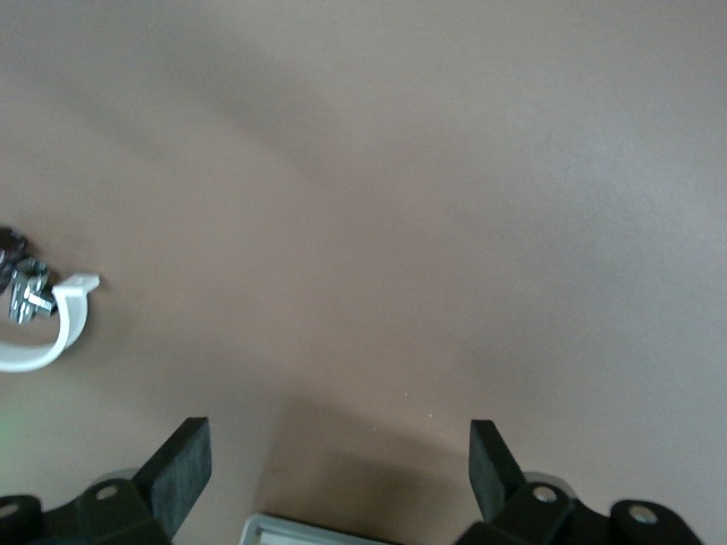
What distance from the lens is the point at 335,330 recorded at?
386 millimetres

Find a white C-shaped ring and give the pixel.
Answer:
[57, 335]

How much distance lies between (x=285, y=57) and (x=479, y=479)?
0.887 feet

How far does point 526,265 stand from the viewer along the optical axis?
0.34 m

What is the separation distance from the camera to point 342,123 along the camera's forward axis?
304 mm

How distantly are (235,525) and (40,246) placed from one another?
385 millimetres

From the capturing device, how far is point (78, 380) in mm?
435

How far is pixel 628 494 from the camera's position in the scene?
1.516 ft

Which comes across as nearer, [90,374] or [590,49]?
[590,49]

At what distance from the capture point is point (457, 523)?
504mm

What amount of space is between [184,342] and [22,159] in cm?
19.0

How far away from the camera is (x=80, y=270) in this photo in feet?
1.23

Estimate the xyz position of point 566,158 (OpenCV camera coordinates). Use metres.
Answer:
(0.139, -0.083, 0.305)

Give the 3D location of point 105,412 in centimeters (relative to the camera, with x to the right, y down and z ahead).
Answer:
(-27.2, 14.1, 45.4)

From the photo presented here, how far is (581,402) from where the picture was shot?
1.334ft

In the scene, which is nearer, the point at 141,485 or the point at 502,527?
the point at 502,527

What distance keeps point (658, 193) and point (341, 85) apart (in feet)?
0.77

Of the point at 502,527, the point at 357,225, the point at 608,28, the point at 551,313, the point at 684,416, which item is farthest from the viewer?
the point at 684,416
